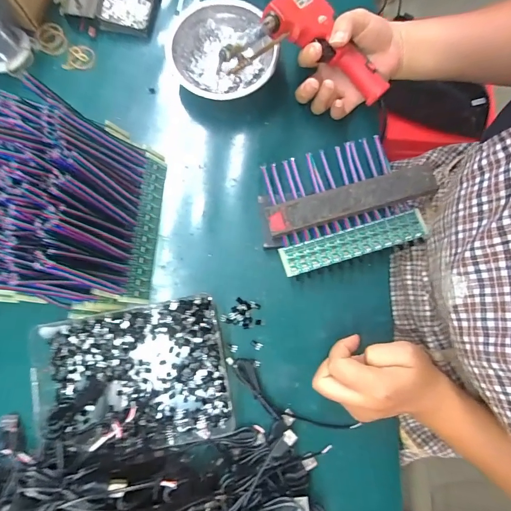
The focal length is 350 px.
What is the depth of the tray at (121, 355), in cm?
35.8
